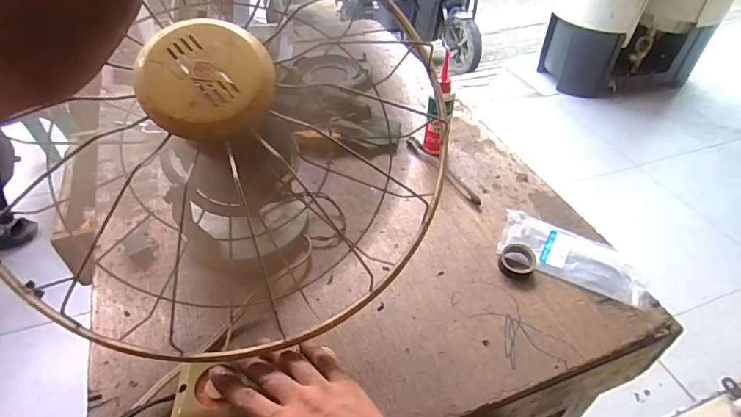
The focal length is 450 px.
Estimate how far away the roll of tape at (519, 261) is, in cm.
56.7
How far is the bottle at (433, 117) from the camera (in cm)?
69.1
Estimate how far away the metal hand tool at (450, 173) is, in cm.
70.7
